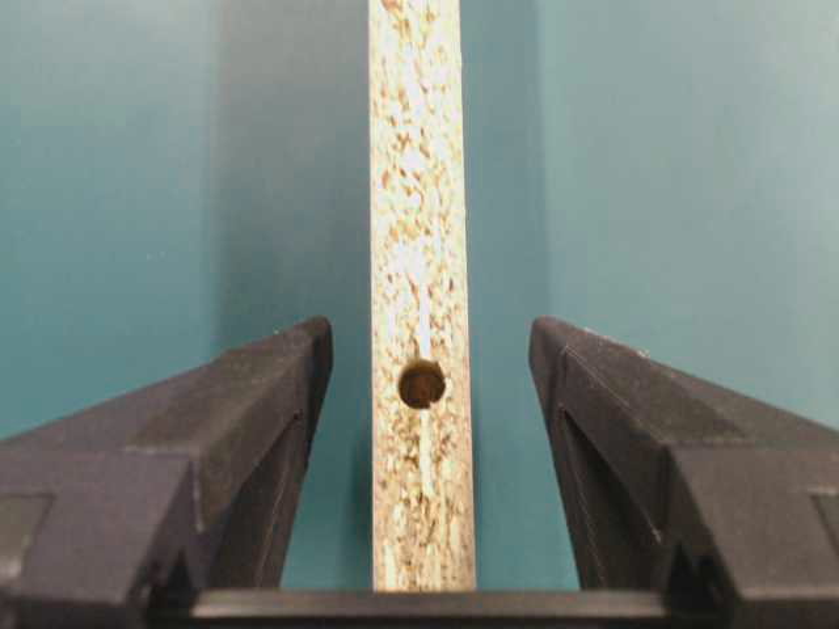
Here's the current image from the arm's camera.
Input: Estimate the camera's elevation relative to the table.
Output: roughly 0.184 metres
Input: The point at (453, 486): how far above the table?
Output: roughly 0.051 metres
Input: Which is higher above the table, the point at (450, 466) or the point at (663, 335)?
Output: the point at (450, 466)
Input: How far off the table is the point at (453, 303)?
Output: roughly 0.049 metres
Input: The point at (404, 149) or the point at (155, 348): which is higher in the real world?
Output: the point at (404, 149)
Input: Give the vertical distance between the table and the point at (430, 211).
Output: roughly 0.049 metres
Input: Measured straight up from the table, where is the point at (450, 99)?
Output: roughly 0.049 metres
